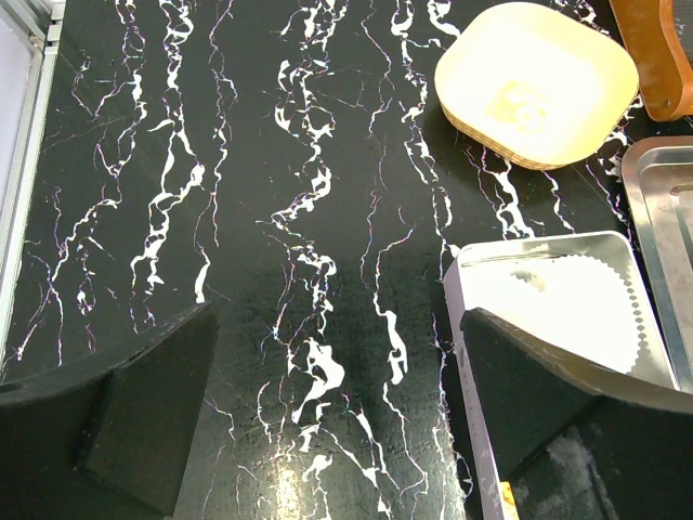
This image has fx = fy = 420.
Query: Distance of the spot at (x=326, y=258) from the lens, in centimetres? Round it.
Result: 33 cm
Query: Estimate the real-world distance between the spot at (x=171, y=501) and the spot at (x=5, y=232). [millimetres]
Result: 338 mm
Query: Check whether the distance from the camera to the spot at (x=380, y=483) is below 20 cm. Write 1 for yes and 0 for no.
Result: 0
